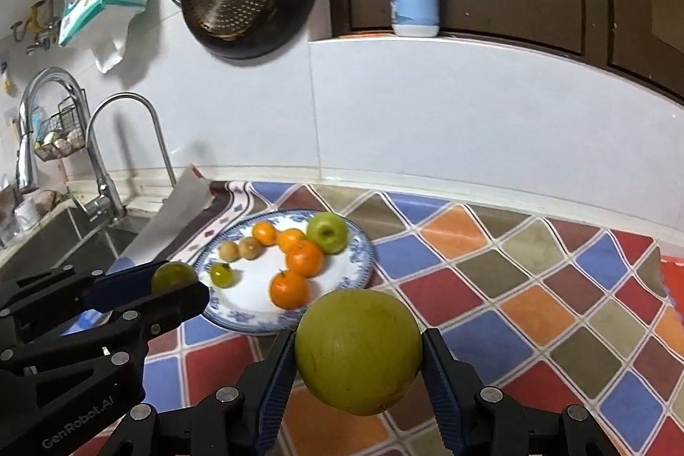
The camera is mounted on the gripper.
Give your best guess for how wide the large yellow-green fruit is. Tell me briefly.
Around 4.7 centimeters, I'd say.
Estimate, in the real 3D scene, the distance from the plate at (354, 268) to the large yellow-green fruit at (357, 350). Tell me briefly.
About 23.5 centimeters, straight-line.
How much distance separates the camera from the large yellow-green fruit? Tell me briefly.
It's about 9.8 centimeters away.
